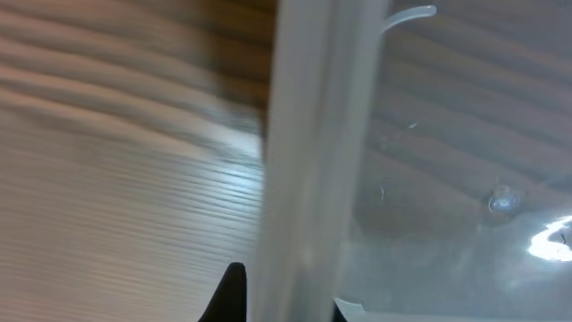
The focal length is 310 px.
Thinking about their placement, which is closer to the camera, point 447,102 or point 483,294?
point 447,102

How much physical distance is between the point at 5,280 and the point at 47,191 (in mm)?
69

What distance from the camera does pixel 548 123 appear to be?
0.12 meters

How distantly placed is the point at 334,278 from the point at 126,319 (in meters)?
0.12

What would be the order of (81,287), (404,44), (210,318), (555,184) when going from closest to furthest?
(210,318), (404,44), (555,184), (81,287)

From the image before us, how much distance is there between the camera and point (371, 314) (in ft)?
0.56

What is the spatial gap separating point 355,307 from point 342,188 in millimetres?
75

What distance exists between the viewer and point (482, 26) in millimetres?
107

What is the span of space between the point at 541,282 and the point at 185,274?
0.590 feet

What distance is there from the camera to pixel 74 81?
0.11m

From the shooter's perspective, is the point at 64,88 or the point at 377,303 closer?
the point at 64,88

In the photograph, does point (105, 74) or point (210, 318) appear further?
point (105, 74)

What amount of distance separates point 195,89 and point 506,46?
111 millimetres

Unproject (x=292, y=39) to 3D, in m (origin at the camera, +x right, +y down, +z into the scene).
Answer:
(0.002, -0.042, 0.108)

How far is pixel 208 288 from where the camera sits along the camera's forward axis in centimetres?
16.2

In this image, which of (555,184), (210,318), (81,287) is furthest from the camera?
(81,287)

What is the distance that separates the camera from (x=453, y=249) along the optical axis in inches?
5.92

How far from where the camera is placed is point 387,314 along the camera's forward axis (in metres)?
0.17

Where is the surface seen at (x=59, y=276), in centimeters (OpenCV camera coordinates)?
(-11.8, 6.0, 15.9)

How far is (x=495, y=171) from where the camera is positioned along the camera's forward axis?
13.1 cm

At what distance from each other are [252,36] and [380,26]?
0.143 ft

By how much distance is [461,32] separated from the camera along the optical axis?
0.11 metres

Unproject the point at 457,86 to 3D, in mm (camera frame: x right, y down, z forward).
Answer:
(63, -27, 116)
